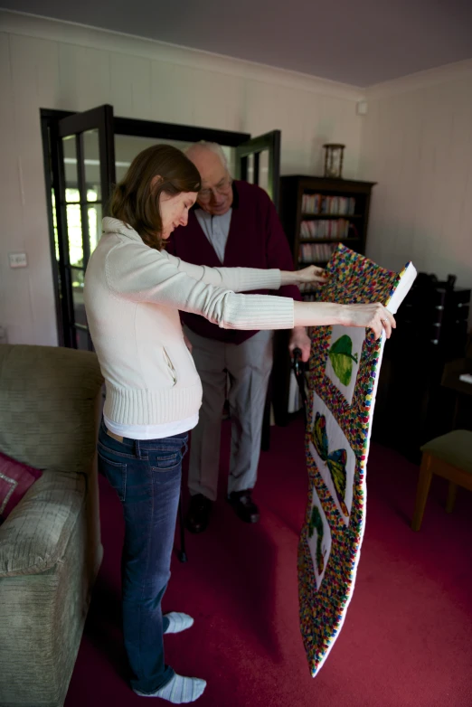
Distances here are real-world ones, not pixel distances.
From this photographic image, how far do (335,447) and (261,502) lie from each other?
3.99ft

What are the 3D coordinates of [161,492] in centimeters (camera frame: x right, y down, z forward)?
(-19, 36, 125)

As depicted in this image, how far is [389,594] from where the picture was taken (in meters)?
1.91

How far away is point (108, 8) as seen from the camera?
2.34 metres

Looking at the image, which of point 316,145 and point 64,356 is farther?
point 316,145

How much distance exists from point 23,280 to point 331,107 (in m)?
2.64

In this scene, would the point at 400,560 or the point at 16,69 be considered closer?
the point at 400,560

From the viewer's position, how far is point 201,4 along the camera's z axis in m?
2.27

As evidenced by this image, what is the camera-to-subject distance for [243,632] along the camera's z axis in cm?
171

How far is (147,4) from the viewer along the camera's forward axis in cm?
228

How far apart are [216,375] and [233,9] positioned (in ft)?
5.82

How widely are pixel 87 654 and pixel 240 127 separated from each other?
10.3 feet

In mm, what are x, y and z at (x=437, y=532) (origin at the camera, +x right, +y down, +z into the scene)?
(958, 851, 2281)

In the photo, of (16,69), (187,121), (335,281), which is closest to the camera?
(335,281)

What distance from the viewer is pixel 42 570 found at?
1211mm

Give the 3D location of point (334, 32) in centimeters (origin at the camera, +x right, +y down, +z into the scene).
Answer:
(53, -173, 258)

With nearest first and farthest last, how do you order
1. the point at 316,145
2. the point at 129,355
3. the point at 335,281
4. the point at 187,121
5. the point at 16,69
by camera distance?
1. the point at 129,355
2. the point at 335,281
3. the point at 16,69
4. the point at 187,121
5. the point at 316,145

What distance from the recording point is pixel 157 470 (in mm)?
1225

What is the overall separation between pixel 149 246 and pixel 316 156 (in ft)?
9.78

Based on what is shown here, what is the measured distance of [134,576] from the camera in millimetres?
1309

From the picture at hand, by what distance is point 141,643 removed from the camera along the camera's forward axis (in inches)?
54.0

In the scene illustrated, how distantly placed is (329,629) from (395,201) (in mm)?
3235

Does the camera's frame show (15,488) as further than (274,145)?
No
